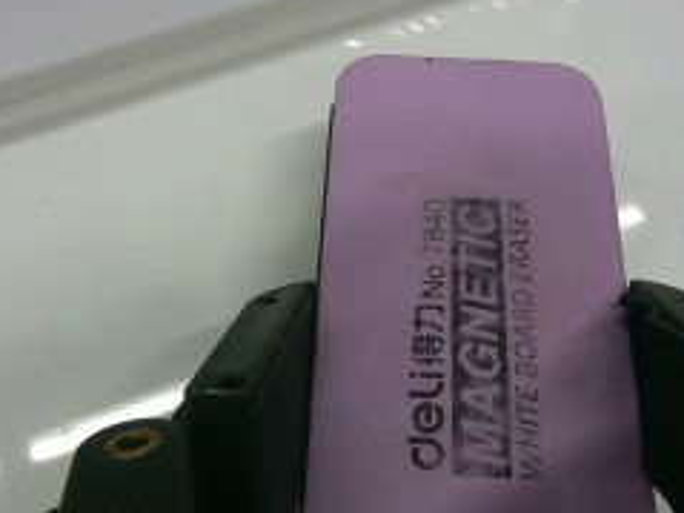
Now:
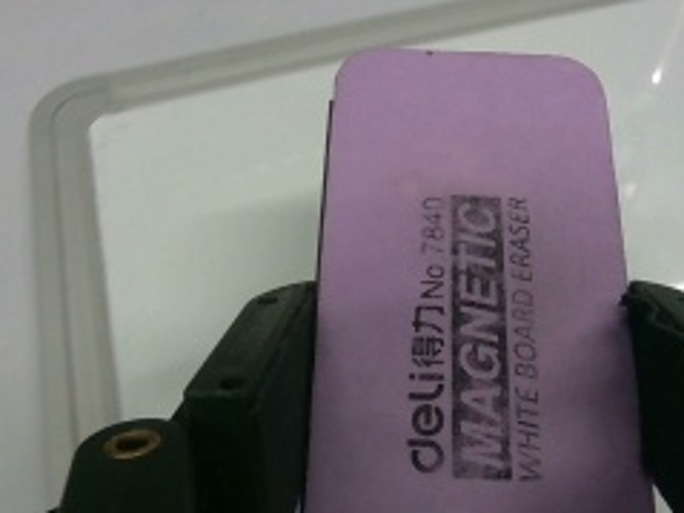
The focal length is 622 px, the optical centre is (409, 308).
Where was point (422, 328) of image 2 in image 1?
moved
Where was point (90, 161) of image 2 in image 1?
out of view
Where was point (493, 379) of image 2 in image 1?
moved
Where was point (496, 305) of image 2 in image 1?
moved
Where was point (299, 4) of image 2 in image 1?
[62, 14]
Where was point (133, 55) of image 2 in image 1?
out of view
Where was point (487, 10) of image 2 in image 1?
[324, 10]
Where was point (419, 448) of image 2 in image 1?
moved
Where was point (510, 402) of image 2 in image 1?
moved
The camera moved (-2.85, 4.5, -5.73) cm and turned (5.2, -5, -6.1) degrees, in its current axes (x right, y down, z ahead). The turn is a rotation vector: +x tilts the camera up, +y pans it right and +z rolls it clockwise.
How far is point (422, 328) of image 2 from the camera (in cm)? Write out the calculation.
Match in image 1: it moved, so can't triangulate
Estimated depth ≈ 8.7 cm
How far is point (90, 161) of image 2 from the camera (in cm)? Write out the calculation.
Match in image 1: out of view, so can't triangulate
Estimated depth ≈ 19.0 cm
